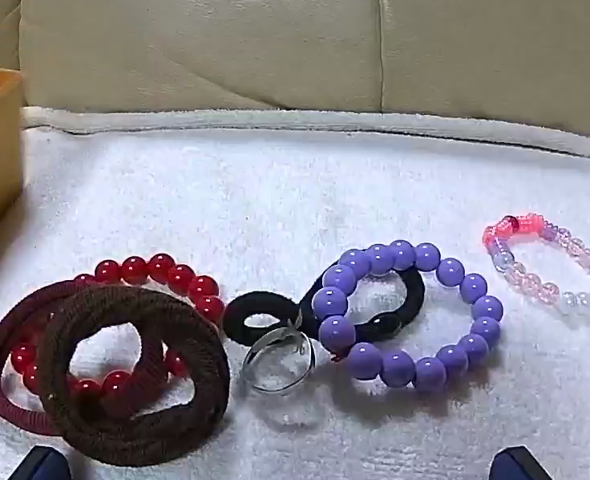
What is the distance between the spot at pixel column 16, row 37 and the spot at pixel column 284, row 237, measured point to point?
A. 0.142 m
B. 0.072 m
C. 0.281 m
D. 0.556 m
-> C
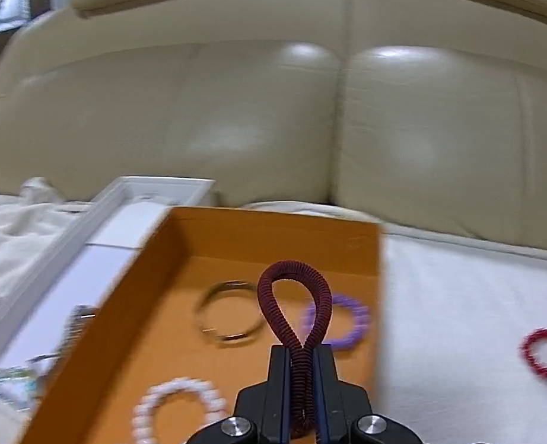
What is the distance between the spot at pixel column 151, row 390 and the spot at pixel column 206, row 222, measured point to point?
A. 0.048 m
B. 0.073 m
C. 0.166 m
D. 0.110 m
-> C
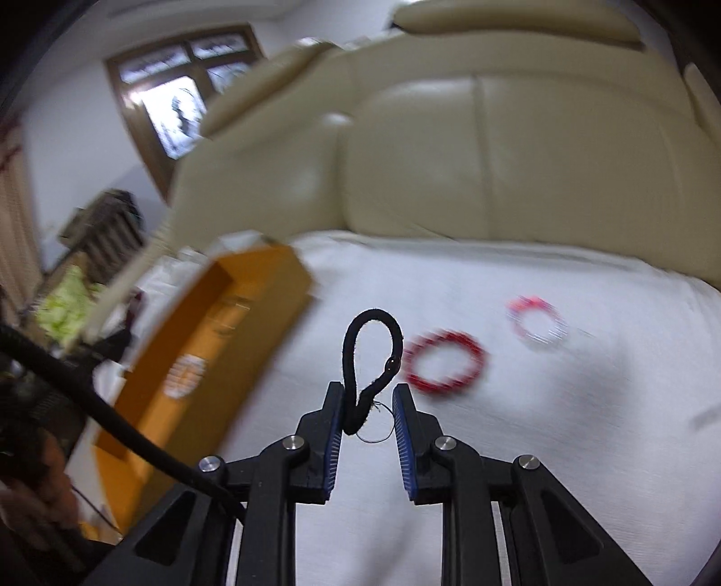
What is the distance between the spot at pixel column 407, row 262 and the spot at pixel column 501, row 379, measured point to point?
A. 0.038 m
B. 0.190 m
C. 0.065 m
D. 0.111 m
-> B
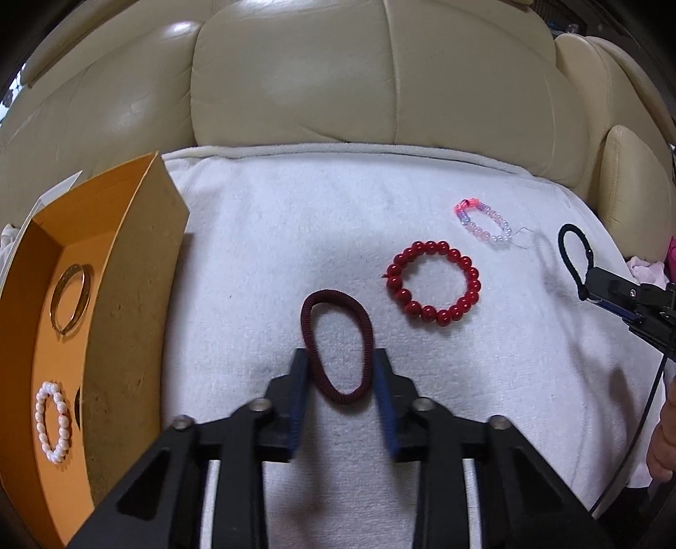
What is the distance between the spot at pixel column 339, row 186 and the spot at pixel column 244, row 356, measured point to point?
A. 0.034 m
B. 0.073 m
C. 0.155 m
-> C
